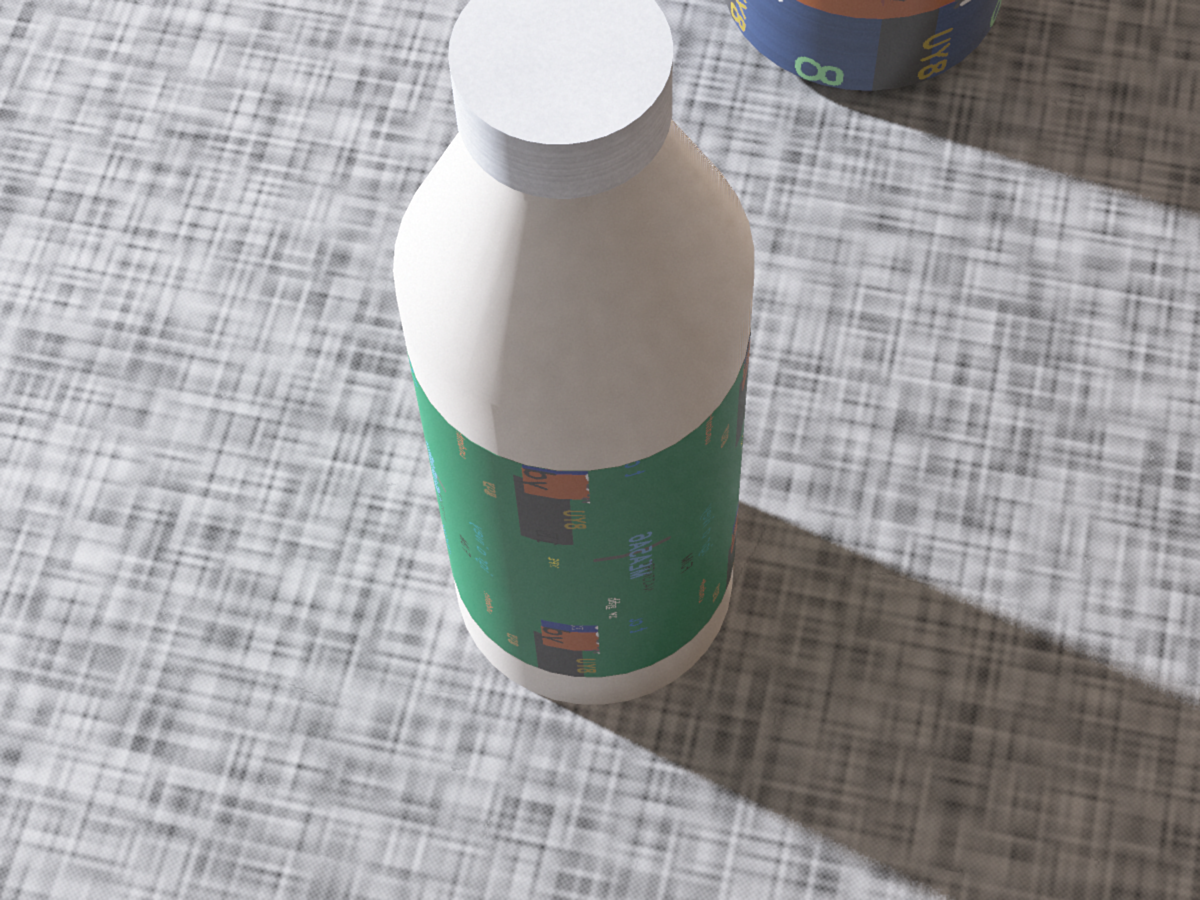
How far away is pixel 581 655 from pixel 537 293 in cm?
11.6

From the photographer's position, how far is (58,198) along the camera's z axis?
1.645 feet

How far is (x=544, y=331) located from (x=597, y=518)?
0.051 m

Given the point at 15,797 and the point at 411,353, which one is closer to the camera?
the point at 411,353

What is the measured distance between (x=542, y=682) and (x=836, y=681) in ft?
0.191

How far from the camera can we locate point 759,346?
0.480m

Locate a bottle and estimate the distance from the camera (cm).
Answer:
(579, 350), 32.8 cm

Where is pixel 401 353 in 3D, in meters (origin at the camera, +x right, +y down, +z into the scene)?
(-0.042, -0.021, 0.481)

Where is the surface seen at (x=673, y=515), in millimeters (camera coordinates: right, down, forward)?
(12, 11, 377)

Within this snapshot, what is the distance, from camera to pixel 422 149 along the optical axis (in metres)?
0.505

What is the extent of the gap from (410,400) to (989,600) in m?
0.127

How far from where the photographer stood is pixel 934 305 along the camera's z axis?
0.484 m

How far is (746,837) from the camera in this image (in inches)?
17.01

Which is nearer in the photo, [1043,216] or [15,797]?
[15,797]

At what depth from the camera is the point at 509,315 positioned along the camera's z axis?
327 millimetres

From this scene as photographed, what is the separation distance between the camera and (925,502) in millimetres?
463

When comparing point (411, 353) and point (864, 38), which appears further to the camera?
point (864, 38)

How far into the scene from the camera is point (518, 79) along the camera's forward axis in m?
0.300
